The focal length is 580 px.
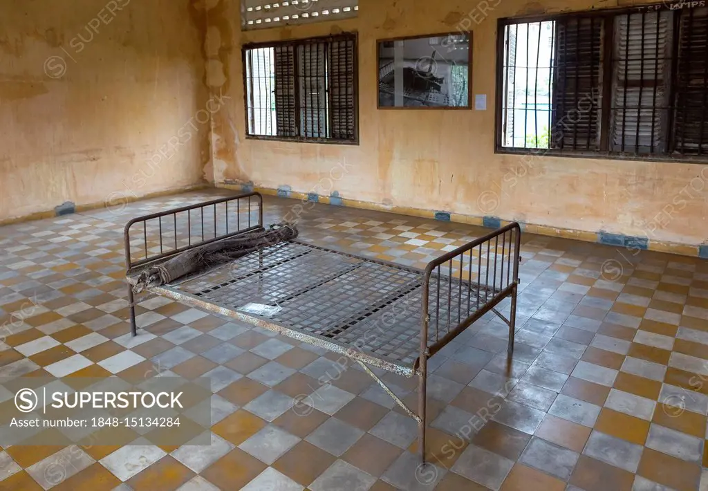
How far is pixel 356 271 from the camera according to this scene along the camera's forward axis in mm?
4098

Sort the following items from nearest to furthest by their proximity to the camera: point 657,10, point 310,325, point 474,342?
point 310,325 → point 474,342 → point 657,10

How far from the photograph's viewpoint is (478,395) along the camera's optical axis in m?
3.15

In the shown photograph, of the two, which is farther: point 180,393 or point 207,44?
point 207,44

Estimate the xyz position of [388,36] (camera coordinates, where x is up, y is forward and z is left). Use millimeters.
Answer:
(2497, 6930, -409)

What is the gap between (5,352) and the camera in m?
3.64

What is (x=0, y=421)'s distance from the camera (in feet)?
9.55

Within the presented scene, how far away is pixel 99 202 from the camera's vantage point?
25.8ft

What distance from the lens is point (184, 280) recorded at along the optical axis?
12.5 feet

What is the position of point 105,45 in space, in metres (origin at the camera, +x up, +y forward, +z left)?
(2.63, 7.65, 3.28)

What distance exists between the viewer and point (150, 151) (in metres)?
8.41

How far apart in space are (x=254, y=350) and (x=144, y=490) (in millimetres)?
1333

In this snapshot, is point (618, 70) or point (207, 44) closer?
point (618, 70)

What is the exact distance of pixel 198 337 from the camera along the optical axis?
3.87 metres

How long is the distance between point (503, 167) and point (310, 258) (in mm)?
3004

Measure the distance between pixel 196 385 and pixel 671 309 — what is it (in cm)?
339

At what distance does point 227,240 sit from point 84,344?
1191 mm

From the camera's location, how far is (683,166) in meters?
5.42

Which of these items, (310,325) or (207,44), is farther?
(207,44)

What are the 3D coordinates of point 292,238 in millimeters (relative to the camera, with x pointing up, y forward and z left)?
(54, 4797, 506)

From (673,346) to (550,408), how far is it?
4.05 ft

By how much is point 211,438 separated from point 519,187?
467 centimetres

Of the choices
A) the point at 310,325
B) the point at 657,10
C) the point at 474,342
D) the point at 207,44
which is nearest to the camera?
the point at 310,325
